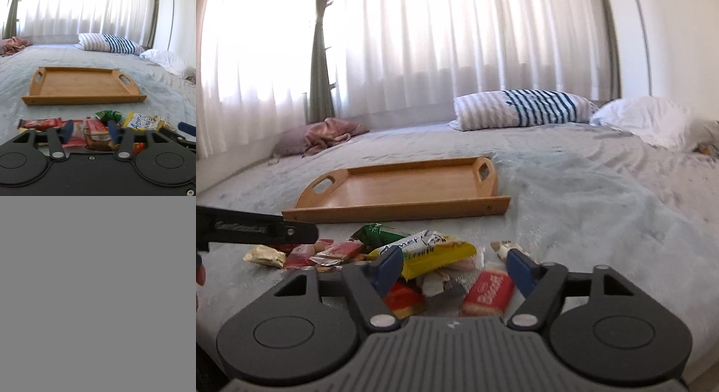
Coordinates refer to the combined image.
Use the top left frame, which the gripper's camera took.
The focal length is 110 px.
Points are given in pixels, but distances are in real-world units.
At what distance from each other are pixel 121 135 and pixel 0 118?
0.899 ft

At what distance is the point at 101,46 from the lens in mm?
1178

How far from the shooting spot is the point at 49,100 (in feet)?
0.886

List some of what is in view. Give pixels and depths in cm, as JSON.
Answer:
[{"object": "yellow packet", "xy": [142, 122], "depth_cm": 22.2}, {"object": "grey-blue bed cover", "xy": [2, 90], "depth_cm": 26.1}, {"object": "bare wooden tray", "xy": [84, 98], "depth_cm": 29.6}, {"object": "white pillow", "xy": [166, 60], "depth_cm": 108.2}, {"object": "striped pillow", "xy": [110, 43], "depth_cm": 123.9}, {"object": "long red bar", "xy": [39, 123], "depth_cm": 19.8}]

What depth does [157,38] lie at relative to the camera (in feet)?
4.830

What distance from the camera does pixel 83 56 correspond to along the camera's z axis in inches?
32.77

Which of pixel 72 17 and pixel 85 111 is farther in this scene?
pixel 72 17

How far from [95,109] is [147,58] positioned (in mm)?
1281

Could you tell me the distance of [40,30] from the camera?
1.285 meters

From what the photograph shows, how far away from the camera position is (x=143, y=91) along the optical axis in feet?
1.349

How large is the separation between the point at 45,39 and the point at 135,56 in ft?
4.301

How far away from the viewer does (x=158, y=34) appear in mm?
1419

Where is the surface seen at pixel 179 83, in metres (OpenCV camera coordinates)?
(0.612, -0.099, 0.673)

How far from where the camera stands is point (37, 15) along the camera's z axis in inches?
44.89

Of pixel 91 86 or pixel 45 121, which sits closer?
pixel 45 121

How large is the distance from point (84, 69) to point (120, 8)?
1.582 m

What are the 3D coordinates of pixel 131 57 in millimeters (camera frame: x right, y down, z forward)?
(390, -457, 1192)

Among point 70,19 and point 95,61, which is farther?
point 70,19
